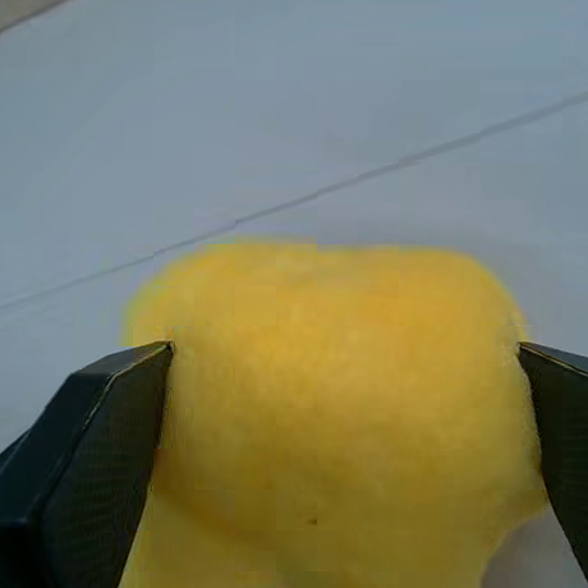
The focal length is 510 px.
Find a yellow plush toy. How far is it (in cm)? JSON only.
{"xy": [347, 459], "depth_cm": 7.3}
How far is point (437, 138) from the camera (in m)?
0.16
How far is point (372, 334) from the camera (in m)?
0.08
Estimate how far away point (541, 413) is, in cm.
8.2
